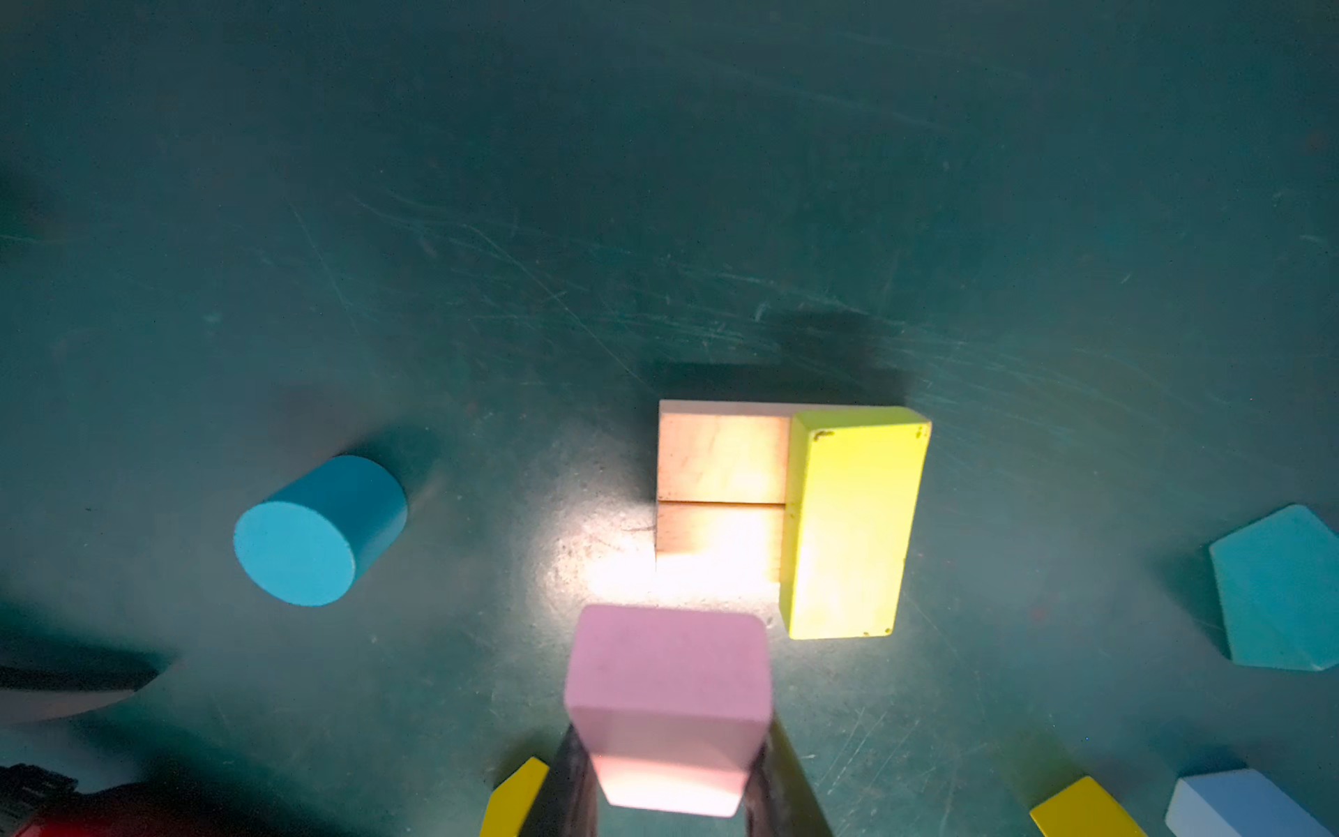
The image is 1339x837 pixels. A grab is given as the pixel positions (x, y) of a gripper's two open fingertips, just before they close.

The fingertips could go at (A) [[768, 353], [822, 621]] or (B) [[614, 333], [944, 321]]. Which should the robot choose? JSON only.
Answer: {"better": "A", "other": "misses"}

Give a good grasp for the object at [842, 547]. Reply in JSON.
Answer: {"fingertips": [[764, 610], [782, 369]]}

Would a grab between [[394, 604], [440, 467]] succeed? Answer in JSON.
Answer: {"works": false, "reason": "slips"}

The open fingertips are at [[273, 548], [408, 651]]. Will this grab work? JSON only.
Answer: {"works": false, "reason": "slips"}

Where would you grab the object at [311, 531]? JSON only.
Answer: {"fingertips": [[278, 442], [411, 575]]}

